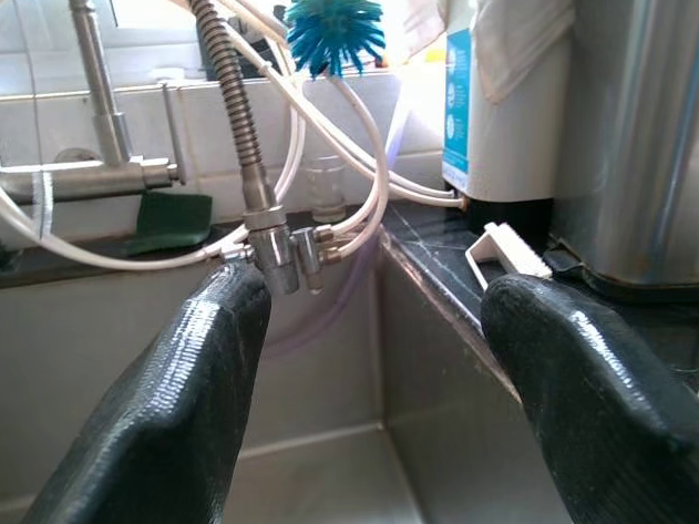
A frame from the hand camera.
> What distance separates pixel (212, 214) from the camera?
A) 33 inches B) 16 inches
B
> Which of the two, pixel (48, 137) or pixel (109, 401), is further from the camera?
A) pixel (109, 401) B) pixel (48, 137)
B
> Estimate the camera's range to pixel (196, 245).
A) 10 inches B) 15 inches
B
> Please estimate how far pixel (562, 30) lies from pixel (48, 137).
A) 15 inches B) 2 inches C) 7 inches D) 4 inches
A
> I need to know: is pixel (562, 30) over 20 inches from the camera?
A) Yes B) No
B
